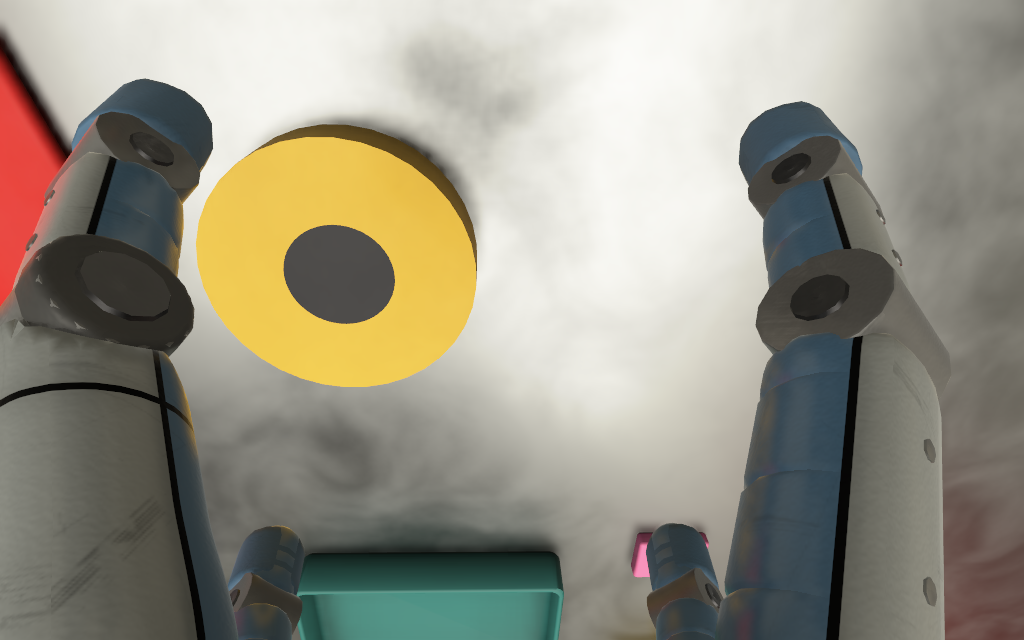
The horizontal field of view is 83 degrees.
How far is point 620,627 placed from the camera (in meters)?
0.360

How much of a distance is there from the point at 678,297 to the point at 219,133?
187mm

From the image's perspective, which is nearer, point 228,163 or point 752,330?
point 228,163

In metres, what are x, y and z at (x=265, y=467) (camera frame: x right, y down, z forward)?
(-0.120, 0.072, 0.284)

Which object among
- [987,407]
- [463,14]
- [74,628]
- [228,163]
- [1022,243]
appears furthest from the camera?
[987,407]

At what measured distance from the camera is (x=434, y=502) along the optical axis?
30.0 cm

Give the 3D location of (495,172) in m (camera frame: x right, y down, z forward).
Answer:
(-0.006, -0.055, 0.216)

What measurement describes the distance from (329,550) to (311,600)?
3.4 cm

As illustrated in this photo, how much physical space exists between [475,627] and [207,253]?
26.7 centimetres

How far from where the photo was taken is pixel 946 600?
359mm

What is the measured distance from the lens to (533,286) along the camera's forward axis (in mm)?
240

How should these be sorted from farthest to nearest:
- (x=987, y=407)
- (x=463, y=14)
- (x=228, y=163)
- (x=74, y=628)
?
(x=987, y=407), (x=228, y=163), (x=463, y=14), (x=74, y=628)

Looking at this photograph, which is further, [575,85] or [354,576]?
[354,576]

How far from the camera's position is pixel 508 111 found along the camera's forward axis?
20.6cm

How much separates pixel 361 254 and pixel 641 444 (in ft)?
0.538

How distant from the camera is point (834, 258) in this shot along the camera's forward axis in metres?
0.065

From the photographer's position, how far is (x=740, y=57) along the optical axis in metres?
0.200

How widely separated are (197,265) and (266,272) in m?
0.040

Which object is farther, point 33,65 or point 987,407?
point 987,407

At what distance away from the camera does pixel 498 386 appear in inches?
10.44

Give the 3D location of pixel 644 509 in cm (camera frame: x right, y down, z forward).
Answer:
(7.0, 10.1, 30.9)

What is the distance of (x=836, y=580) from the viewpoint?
1.73 inches

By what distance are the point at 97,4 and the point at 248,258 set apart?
90mm
